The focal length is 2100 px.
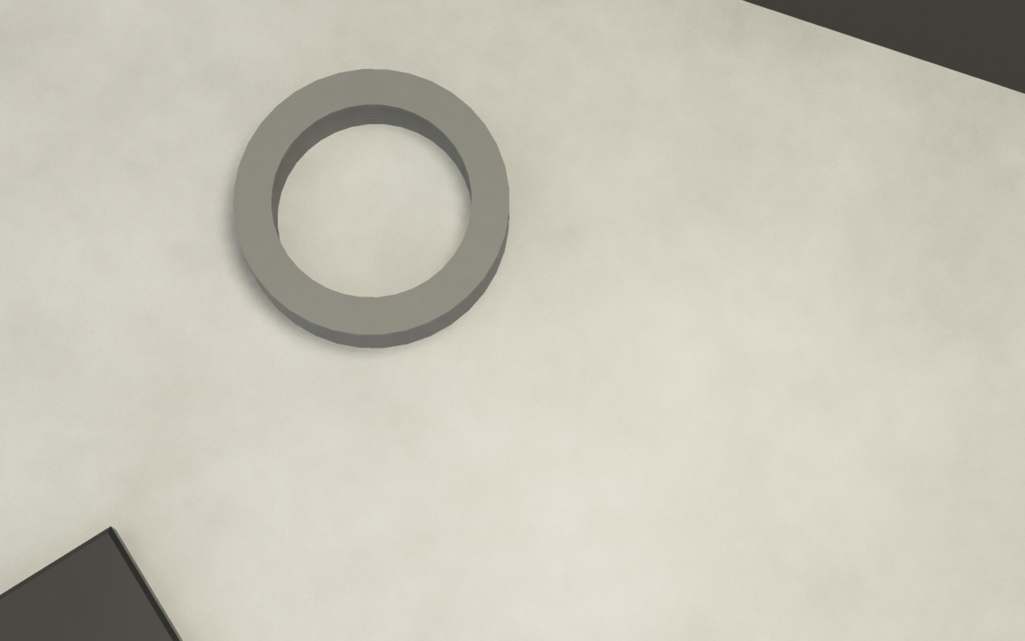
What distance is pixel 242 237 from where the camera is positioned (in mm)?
793

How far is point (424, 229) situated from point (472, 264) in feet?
0.120

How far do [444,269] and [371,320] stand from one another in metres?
0.033

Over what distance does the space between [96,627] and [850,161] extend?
339mm

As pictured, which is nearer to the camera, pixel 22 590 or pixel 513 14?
pixel 22 590

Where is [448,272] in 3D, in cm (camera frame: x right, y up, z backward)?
(-2.4, 1.8, -79.1)

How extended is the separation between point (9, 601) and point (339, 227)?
18.8 centimetres

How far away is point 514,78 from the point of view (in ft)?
2.734

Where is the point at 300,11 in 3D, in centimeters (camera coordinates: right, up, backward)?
(-8.4, 12.3, -83.9)

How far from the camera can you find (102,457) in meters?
0.798

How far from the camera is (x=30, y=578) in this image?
77.4 cm

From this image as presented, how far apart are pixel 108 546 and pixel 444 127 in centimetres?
20.1

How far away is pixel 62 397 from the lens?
0.803m

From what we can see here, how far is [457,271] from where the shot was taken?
0.791 meters

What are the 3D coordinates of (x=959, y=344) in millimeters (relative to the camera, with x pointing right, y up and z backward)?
(172, -9, -811)

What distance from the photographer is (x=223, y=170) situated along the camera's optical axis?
824mm

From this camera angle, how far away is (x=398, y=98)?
0.806 meters

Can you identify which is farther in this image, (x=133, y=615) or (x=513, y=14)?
(x=513, y=14)

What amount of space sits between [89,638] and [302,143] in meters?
0.204

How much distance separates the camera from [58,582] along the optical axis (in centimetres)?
77.2

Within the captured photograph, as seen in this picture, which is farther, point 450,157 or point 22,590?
point 450,157
